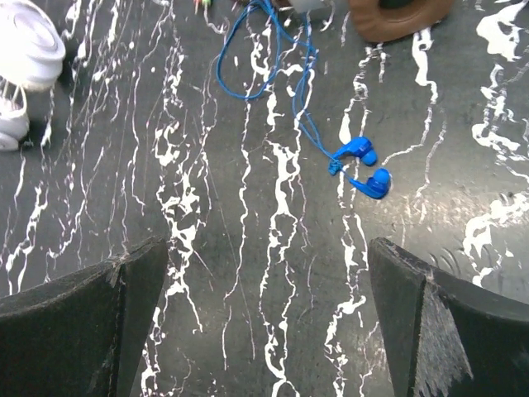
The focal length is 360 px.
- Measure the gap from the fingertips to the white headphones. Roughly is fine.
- approx. 40 centimetres
